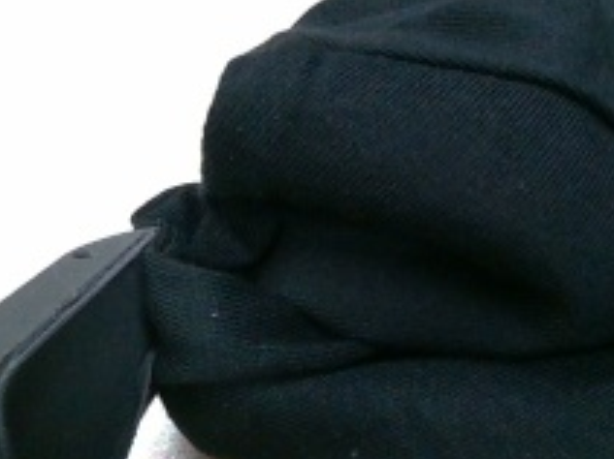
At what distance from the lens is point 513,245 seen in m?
0.081

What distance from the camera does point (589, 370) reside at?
3.56 inches

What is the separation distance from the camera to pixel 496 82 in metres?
0.080

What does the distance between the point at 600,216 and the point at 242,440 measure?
0.061 meters

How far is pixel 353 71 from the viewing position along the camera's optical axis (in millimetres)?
83

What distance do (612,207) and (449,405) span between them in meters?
0.037

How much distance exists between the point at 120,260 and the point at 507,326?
0.054 meters

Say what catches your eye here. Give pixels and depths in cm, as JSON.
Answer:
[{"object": "black cloth", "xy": [551, 94], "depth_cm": 8.0}]

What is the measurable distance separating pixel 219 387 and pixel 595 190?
6.0 cm

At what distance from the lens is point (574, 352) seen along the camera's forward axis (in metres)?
0.092

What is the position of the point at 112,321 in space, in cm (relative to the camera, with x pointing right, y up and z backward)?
(-2.4, -1.2, -8.5)

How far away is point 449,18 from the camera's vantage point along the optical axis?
0.089 meters

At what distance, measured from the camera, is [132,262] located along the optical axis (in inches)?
3.54

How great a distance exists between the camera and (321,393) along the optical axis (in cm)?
9.2

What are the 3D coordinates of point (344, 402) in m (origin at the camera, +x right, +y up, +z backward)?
(0.006, -0.025, -0.092)
